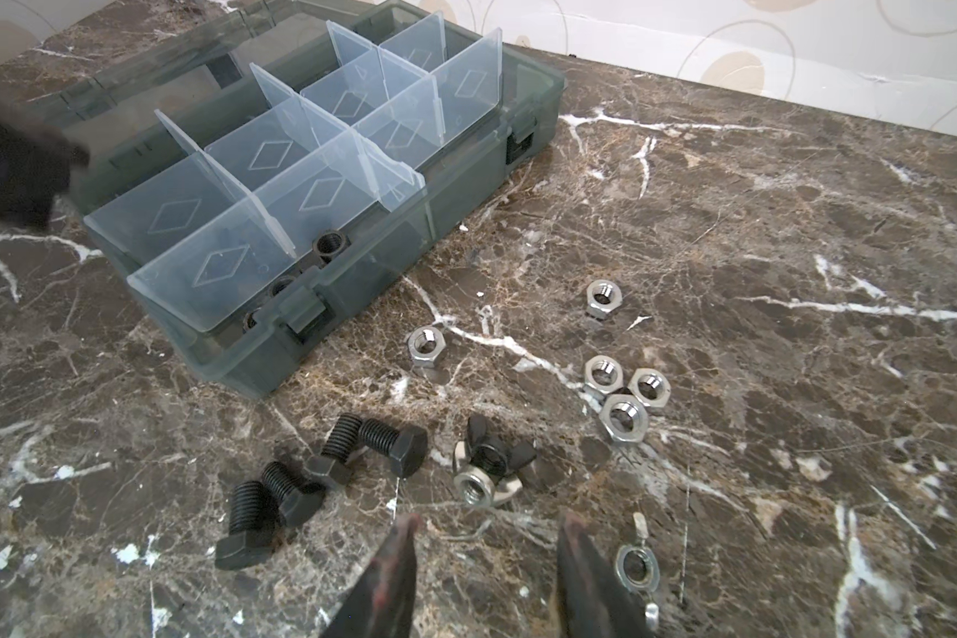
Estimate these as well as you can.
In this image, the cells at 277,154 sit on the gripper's left.
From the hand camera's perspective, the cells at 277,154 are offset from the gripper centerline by 7.3 centimeters up.
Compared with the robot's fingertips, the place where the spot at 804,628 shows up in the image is lower.
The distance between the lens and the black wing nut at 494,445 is 18.4 centimeters.
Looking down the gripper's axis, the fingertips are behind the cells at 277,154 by 23.0 centimeters.
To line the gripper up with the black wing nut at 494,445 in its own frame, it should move 0.4 centimeters right and 4.2 centimeters down.
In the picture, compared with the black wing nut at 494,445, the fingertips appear lower.
